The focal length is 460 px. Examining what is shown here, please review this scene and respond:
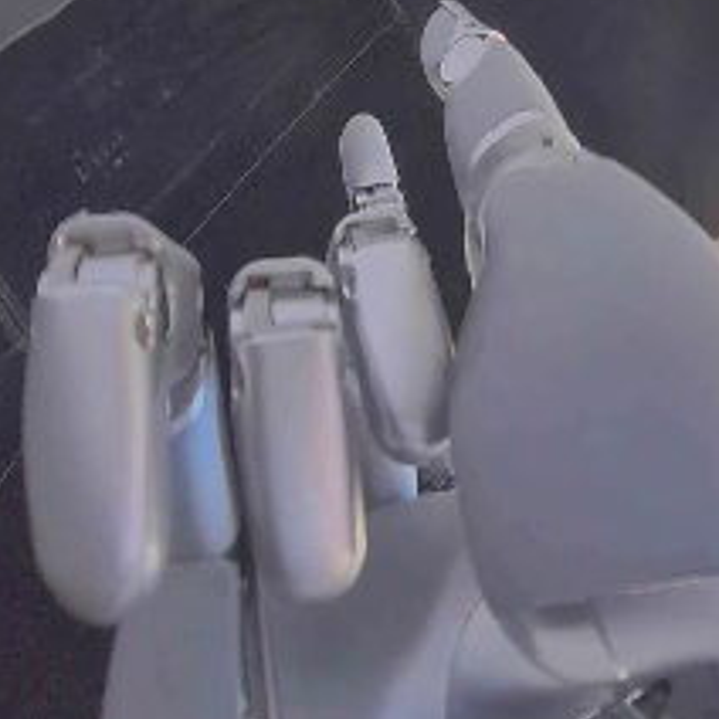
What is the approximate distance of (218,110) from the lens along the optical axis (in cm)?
74.6

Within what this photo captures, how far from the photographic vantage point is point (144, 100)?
680 mm

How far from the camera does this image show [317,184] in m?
0.845

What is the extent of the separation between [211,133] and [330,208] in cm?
24.4

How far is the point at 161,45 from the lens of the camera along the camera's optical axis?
2.249 ft

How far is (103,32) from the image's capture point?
2.077 ft

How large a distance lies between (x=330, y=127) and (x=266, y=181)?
161 millimetres

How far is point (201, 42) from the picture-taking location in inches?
28.40

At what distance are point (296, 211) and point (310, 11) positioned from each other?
1.121ft

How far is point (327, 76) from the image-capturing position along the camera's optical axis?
2.790ft

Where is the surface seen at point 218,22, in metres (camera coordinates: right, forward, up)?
(-0.284, 0.733, 0.463)

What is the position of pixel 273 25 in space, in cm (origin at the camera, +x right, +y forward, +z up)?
(-19.3, 78.8, 49.6)

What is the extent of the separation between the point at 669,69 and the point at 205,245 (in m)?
0.927

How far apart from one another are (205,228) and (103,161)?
189 mm

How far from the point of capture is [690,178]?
2.659ft

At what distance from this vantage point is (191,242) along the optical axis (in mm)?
735

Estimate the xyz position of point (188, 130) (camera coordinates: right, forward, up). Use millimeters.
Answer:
(-303, 722, 287)
